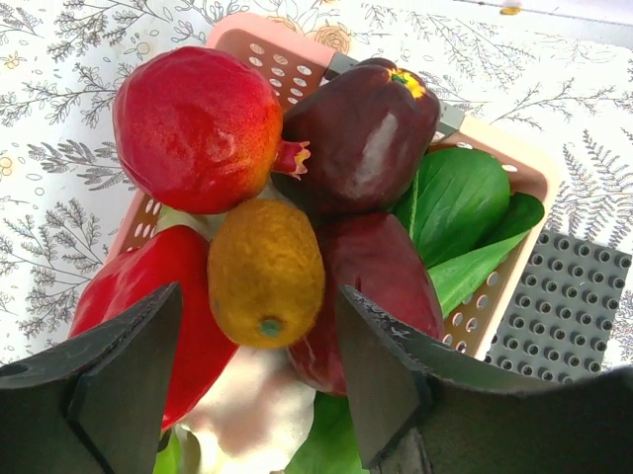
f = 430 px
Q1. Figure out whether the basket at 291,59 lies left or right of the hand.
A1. right

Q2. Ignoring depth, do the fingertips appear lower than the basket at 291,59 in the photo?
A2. yes

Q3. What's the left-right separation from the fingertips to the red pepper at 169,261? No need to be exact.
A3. 4 centimetres left

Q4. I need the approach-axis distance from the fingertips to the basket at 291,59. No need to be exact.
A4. ~15 centimetres

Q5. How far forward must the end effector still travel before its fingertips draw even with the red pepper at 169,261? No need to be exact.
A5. ~3 centimetres

